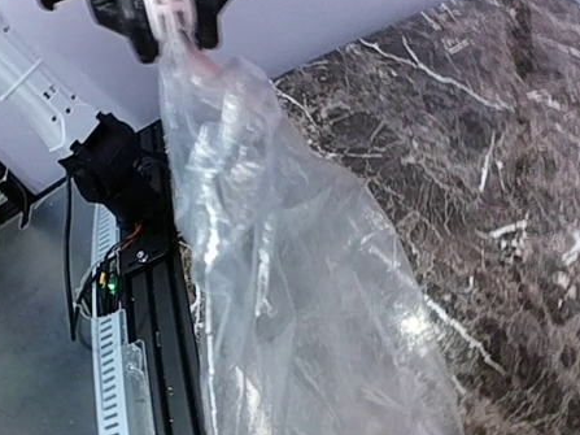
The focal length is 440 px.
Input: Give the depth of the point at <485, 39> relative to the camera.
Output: Somewhere near 56.7 centimetres.
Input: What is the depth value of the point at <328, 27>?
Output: Looks like 68.9 centimetres.
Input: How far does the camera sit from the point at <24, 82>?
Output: 39.1 centimetres, roughly.
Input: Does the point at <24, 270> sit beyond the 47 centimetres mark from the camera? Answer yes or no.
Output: yes
